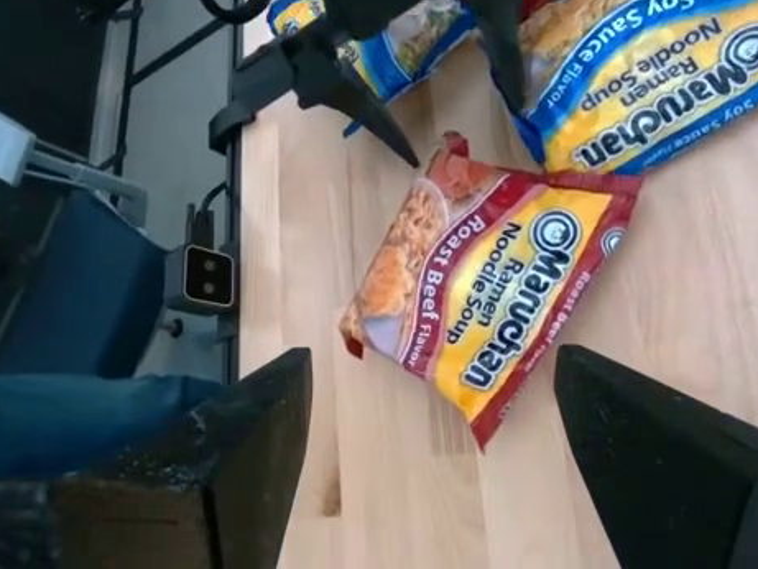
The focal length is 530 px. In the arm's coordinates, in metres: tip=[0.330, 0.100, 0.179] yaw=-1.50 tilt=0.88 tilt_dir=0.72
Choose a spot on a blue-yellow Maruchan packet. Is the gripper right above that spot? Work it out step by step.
Blue-yellow Maruchan packet: at (661, 53)
Where the gripper would land: (629, 407)
Error right in the image ~ 0.042 m
Error up in the image ~ 0.161 m
Image right, in the arm's axes = (cos(yaw), sin(yaw)) = (cos(-1.50), sin(-1.50)) = (0.071, -0.997)
Image up, in the arm's axes = (-sin(yaw), cos(yaw)) = (0.997, 0.071)
Move = error right * image right + error up * image up = 0.042 * (0.071, -0.997) + 0.161 * (0.997, 0.071) = (0.163, -0.030) m
Target = tip + move = (0.330, 0.100) + (0.163, -0.030) = (0.493, 0.070) m
Distance to move = sqrt(0.163**2 + (-0.030)**2) = 0.166 m
Lined up (within 0.02 m)? 0.166 >= 0.02, so no
